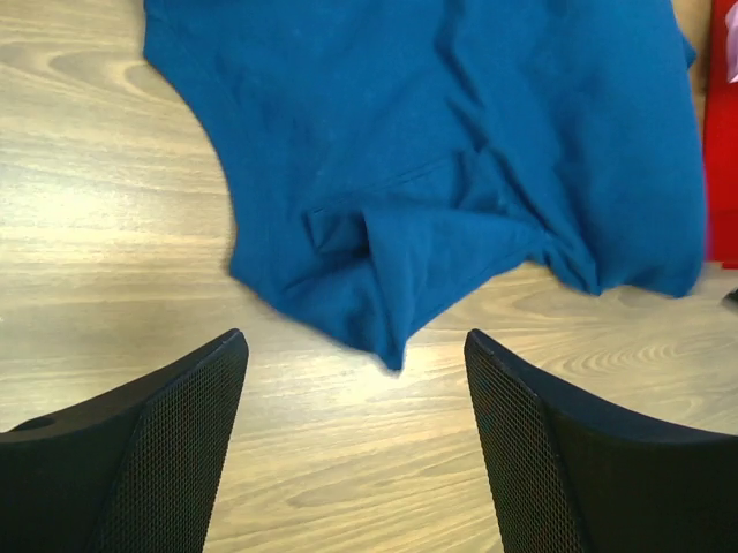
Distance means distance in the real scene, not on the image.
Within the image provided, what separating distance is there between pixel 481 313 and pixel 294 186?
0.655 feet

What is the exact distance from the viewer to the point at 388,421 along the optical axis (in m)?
0.361

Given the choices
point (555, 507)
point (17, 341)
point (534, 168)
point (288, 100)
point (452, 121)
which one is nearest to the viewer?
point (555, 507)

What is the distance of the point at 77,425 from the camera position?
72mm

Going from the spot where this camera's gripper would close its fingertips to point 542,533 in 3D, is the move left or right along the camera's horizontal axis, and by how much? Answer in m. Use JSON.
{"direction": "right", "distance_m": 0.038}

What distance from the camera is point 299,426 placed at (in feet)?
1.068

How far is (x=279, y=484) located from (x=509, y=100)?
0.367 meters

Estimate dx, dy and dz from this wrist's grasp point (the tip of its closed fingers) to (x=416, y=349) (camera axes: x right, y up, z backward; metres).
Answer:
(0.043, -0.037, -0.221)

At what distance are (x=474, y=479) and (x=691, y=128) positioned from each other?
15.13 inches

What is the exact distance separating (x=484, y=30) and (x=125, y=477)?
40.7 centimetres

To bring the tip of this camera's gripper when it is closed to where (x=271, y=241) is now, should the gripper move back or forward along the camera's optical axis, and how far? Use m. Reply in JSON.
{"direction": "forward", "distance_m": 0.154}

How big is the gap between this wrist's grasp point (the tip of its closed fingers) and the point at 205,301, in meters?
0.173

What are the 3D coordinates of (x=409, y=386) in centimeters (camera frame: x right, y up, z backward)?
(3.1, -8.5, -36.9)

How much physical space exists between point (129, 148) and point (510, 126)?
1.000ft

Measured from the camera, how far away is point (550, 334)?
1.459 ft

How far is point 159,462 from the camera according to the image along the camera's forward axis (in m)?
0.089

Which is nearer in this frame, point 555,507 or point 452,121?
point 555,507

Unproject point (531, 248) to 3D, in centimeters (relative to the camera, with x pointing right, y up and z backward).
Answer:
(14.0, 3.0, -39.7)

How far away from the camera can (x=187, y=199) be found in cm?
28.1

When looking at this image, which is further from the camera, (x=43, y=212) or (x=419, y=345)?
(x=419, y=345)

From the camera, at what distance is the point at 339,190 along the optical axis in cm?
32.0

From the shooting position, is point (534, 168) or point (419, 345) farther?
point (534, 168)

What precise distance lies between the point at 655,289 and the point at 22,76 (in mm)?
569

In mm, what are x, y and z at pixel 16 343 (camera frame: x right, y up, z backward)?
(-195, -34, -245)

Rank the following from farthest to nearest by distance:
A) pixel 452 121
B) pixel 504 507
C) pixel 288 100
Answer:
pixel 452 121 → pixel 288 100 → pixel 504 507

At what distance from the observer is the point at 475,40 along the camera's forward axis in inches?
14.61

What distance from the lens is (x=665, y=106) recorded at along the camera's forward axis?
0.405 metres
